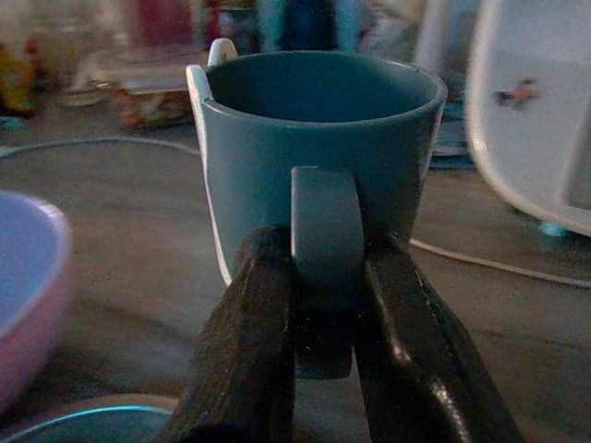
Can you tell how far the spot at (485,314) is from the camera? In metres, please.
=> The camera is 0.207 m from the spot at (485,314).
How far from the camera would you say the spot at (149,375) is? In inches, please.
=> Roughly 6.8 in.
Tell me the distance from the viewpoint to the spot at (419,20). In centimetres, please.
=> Looks like 38.8 cm.
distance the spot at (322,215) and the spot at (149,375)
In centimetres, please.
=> Somewhere around 14.2 cm.
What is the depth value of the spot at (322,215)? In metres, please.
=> 0.075 m or so.
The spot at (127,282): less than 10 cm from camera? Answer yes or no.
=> No
